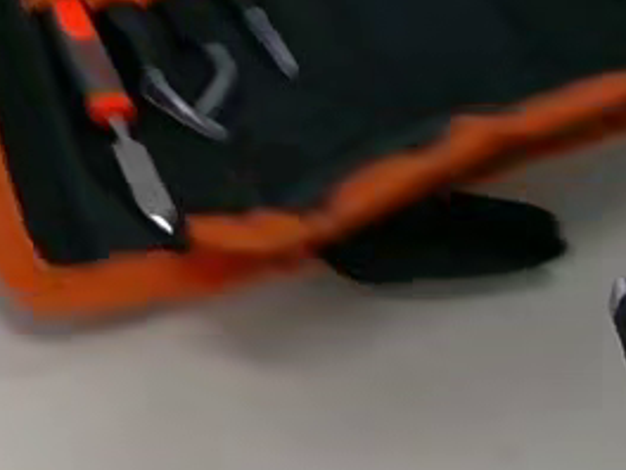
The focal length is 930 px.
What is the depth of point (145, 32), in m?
0.231
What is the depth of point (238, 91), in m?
0.218
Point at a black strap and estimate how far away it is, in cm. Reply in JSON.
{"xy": [451, 233], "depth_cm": 18.1}
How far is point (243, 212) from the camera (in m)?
0.187
